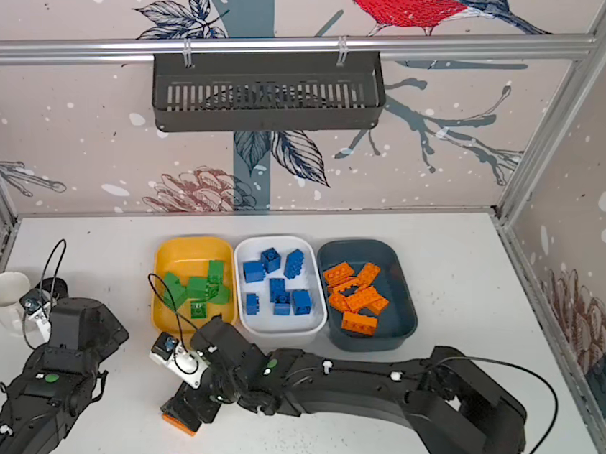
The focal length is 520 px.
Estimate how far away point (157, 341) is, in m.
0.778
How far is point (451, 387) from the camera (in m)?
0.557
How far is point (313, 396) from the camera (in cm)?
62.1
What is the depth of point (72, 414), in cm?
60.4
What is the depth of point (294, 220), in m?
1.268
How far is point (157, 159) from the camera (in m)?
1.138
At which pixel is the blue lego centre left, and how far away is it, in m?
(254, 271), 1.128 m
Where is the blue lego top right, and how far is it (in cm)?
(302, 301), 105.2 cm
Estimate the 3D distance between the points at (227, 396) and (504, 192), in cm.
87.6
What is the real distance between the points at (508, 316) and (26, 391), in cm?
91.5
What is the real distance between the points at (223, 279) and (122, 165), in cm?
35.0
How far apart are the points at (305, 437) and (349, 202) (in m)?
0.590
